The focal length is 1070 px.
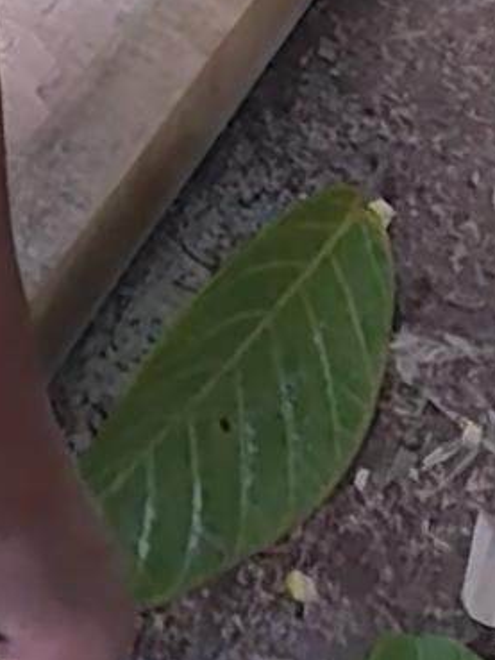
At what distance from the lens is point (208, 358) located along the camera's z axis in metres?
0.406

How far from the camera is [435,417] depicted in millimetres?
434

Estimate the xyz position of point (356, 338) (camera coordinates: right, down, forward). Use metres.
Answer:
(0.044, 0.003, 0.432)

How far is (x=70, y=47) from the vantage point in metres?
0.467

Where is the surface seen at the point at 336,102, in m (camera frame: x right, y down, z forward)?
(0.041, -0.104, 0.482)

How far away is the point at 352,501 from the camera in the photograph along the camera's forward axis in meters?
0.426

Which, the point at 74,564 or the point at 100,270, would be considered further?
the point at 100,270

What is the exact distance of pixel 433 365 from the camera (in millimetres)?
438

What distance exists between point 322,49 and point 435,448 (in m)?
0.192

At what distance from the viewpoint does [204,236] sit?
46.4cm

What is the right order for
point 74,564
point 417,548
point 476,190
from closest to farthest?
point 74,564
point 417,548
point 476,190

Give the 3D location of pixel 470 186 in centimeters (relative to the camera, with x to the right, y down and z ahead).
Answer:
(9.9, -6.3, 46.7)

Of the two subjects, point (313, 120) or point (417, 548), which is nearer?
point (417, 548)

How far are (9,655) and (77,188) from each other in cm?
15.7

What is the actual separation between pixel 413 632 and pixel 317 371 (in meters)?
0.103

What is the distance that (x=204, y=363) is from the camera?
408 millimetres

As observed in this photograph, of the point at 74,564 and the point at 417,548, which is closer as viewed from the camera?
the point at 74,564

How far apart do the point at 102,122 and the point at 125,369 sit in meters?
0.108

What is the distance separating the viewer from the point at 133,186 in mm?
397

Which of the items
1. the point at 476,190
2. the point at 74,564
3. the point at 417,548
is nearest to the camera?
the point at 74,564

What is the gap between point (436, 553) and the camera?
418 mm

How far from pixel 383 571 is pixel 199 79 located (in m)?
0.199

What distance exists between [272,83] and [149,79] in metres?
0.109
